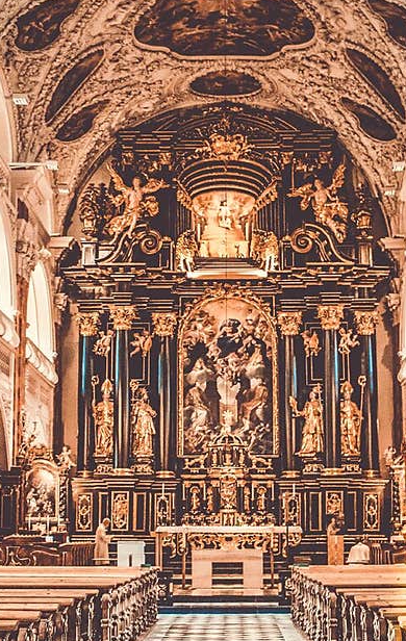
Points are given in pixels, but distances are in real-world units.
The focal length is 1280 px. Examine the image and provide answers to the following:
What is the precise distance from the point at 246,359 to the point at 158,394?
1.95 m

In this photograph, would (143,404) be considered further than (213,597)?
Yes

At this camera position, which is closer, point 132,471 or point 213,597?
point 213,597

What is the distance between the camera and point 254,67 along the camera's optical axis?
2442cm

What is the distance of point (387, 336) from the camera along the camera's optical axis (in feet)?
87.1

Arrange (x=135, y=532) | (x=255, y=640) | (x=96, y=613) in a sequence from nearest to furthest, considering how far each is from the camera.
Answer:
1. (x=96, y=613)
2. (x=255, y=640)
3. (x=135, y=532)

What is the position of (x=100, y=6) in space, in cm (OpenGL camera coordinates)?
(-166, 507, -2065)

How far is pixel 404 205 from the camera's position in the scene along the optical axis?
80.7 ft

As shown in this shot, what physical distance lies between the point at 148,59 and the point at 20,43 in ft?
13.6

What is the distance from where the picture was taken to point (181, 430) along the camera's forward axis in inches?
1015

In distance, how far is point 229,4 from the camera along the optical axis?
21.9 m

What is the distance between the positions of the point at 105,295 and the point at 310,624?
12.4m

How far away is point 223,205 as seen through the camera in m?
26.5

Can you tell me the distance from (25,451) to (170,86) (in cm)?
852

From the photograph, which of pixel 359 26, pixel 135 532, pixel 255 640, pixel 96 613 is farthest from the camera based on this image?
pixel 135 532

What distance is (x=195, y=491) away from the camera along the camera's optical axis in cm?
2520

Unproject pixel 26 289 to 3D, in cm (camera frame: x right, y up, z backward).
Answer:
(-301, 52, -2181)

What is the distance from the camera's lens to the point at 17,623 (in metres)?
5.90

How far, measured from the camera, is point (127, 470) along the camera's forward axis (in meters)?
25.1

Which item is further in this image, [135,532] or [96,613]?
[135,532]

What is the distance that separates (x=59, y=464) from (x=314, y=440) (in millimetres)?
5106

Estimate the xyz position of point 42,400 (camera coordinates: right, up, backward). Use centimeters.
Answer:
(-312, -154, -2477)

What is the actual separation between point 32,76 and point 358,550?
9893mm
